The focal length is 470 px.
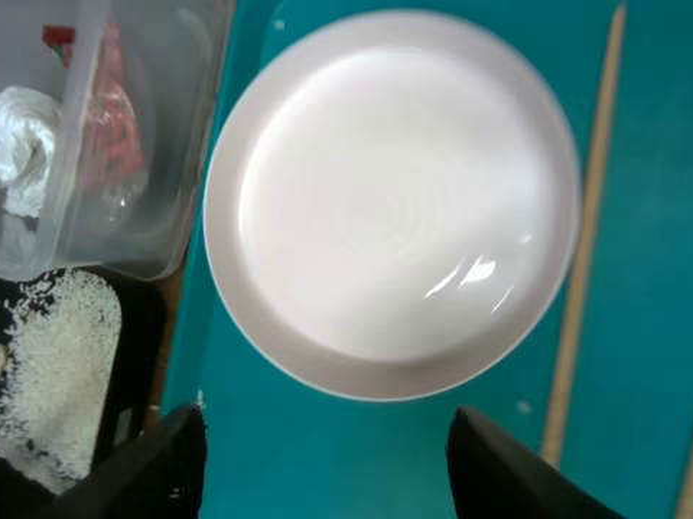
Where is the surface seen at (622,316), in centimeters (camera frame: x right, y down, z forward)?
(12.0, 2.5, 20.8)

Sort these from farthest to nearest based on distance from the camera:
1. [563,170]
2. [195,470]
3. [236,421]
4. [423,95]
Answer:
[236,421] → [423,95] → [563,170] → [195,470]

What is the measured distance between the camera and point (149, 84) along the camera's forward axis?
0.243 meters

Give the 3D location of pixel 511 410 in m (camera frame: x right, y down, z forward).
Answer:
(0.077, 0.071, 0.223)

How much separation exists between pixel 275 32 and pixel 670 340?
0.249 meters

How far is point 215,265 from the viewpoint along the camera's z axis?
25.6cm

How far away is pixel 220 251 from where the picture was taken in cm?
25.9

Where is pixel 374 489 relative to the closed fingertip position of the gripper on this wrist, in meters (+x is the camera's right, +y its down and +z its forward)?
(0.019, 0.086, 0.151)

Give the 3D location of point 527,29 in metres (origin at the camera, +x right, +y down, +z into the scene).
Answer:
(0.084, -0.107, 0.219)

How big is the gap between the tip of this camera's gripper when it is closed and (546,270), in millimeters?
143

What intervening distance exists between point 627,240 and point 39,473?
404 mm

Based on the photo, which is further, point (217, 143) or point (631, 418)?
point (217, 143)

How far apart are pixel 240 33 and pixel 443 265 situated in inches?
6.93

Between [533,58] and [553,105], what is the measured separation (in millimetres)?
39

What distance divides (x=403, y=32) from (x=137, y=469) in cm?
21.9

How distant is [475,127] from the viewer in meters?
0.221

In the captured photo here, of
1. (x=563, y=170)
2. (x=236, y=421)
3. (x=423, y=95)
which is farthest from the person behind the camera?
(x=236, y=421)

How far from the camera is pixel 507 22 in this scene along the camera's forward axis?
22.2cm

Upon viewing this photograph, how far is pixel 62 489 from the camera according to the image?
32.2 centimetres

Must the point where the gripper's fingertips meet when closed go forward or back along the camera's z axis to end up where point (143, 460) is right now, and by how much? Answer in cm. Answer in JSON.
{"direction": "back", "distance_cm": 2.8}

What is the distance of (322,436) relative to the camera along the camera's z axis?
25.6cm

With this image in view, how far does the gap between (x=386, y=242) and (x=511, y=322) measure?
70 mm

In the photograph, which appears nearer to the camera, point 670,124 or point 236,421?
point 670,124

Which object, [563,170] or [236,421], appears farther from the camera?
[236,421]

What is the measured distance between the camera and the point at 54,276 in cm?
32.4

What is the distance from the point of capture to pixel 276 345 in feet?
0.806

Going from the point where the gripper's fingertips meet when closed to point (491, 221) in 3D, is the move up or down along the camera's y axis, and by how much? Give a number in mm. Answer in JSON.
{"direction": "up", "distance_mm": 52}
